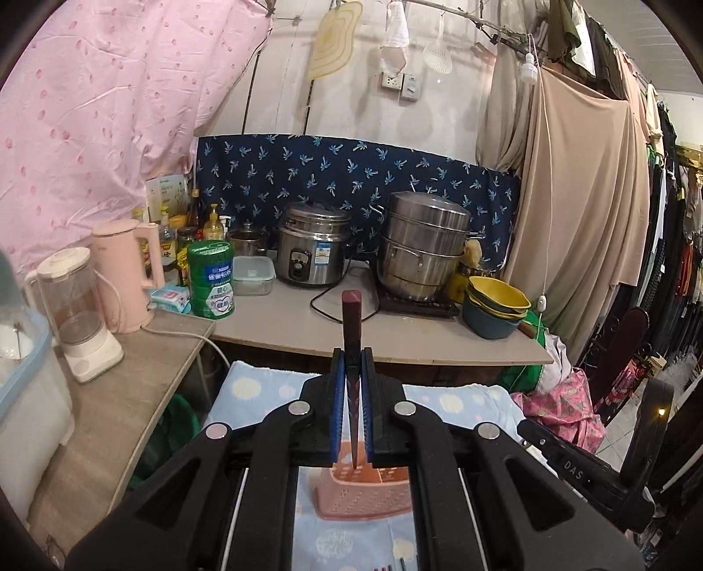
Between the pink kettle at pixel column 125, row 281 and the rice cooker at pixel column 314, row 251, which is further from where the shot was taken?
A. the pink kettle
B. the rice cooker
B. the rice cooker
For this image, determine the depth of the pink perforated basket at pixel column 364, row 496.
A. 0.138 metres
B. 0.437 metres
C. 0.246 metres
C. 0.246 metres
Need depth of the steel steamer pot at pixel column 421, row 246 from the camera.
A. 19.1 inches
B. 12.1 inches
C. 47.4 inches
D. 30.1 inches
D. 30.1 inches
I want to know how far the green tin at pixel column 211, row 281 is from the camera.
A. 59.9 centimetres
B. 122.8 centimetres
A. 59.9 centimetres
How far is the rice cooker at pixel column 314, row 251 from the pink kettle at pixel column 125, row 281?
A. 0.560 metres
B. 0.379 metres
A. 0.560 metres
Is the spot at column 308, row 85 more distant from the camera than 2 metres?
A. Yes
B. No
B. No
